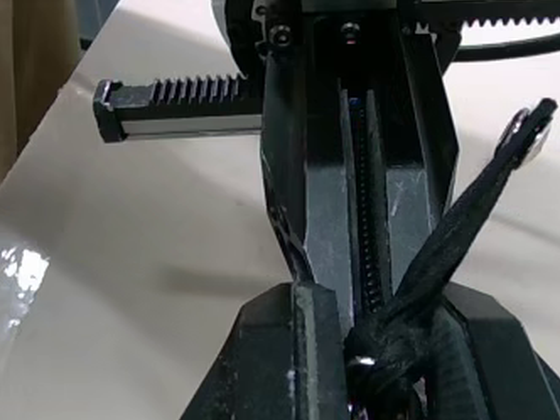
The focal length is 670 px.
### If I'm looking through this camera, how far away is point (123, 311)?
20.9 cm

### Compute the norm of the vector from point (115, 172) to point (464, 21).
15.6 cm

### For point (115, 172) and point (496, 400), whose distance to the camera is larger?
point (115, 172)

### Distance between point (484, 331) and point (152, 129) please
10.6 cm

### Distance to point (464, 21) exceeds distance to point (484, 331) by how much?
6.5 cm

